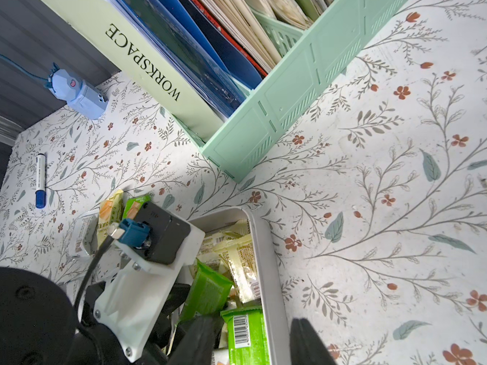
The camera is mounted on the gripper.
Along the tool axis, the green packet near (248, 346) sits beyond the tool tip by 3 inches.
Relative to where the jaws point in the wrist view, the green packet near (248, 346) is 5 inches down.
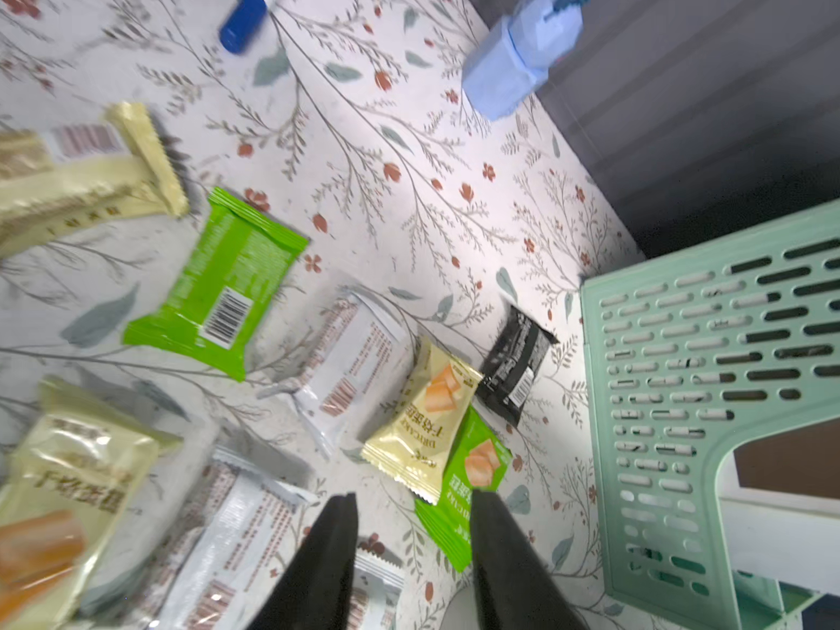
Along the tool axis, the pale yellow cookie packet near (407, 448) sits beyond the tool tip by 4 inches.
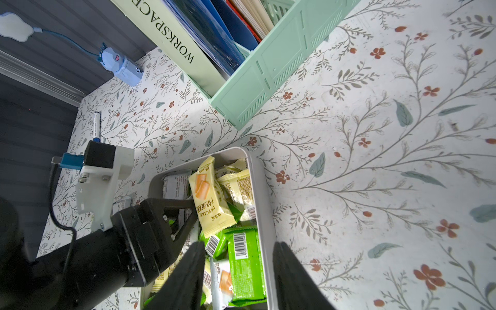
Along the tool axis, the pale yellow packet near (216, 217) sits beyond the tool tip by 4 inches.
